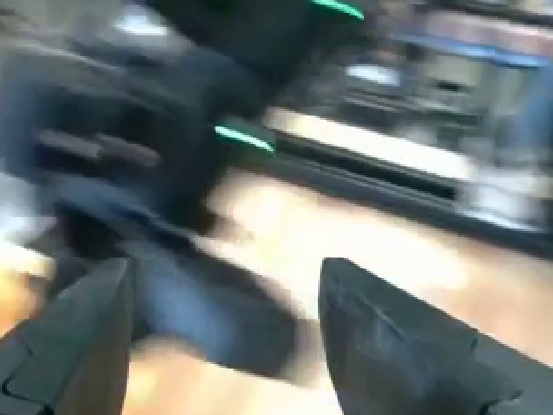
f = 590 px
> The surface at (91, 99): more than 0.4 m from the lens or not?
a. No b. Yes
a
